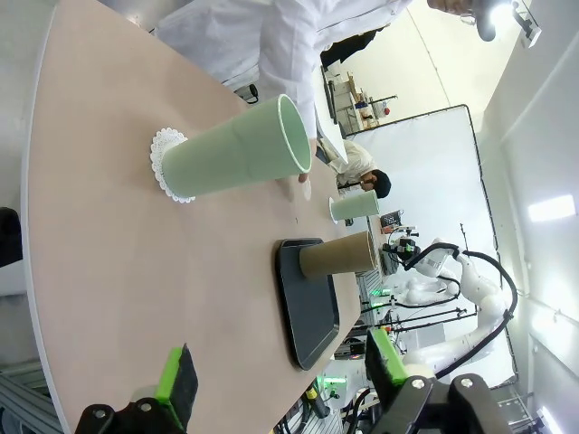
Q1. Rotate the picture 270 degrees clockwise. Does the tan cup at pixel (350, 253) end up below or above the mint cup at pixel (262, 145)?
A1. above

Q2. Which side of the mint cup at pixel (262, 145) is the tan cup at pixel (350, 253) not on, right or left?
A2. left

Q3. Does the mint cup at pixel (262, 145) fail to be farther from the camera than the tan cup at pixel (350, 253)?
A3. yes

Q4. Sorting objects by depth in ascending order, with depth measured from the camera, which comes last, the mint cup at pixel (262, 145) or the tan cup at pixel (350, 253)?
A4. the tan cup

